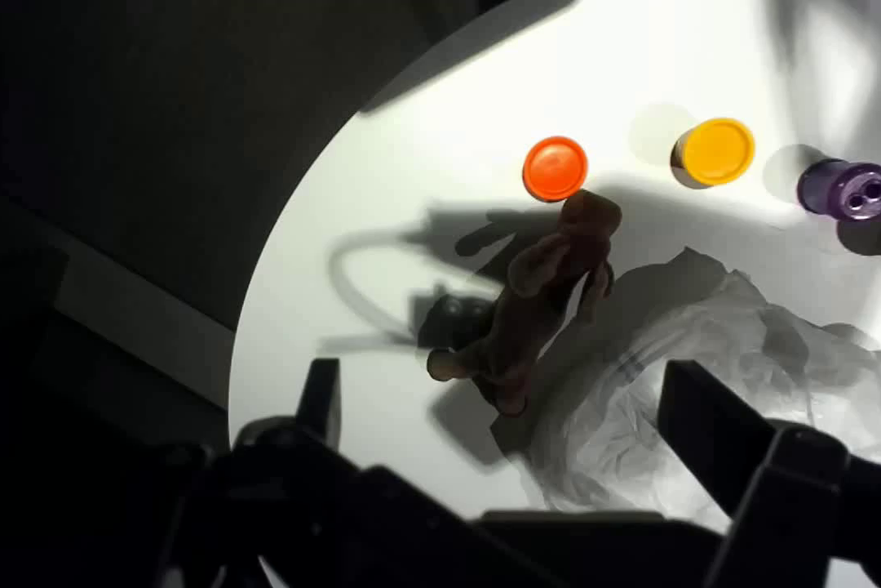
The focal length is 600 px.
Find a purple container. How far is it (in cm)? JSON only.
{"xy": [846, 190], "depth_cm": 45.2}
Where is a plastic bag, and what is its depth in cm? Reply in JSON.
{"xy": [816, 382], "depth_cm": 50.6}
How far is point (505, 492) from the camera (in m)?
0.646
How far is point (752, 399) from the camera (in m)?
0.552
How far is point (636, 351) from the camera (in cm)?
55.3
